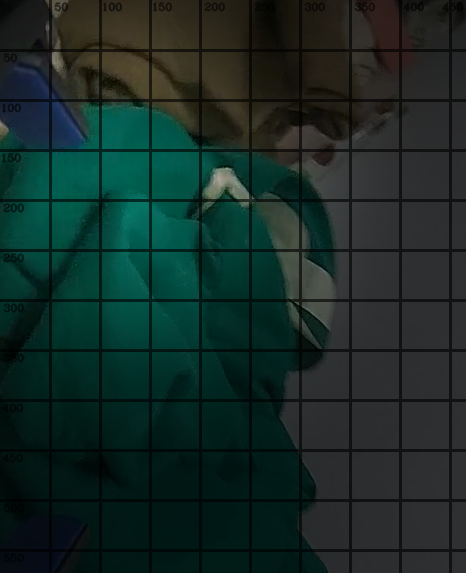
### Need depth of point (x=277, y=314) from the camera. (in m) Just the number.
0.62

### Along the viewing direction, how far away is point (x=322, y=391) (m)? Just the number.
1.80

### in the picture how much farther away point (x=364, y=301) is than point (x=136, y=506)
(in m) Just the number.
1.52

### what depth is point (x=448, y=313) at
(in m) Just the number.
1.75

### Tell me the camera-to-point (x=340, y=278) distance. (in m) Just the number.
1.96

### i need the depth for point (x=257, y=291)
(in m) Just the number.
0.61

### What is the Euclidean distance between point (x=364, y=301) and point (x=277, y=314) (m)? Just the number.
1.32

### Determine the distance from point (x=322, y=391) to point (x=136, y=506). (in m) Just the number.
1.49

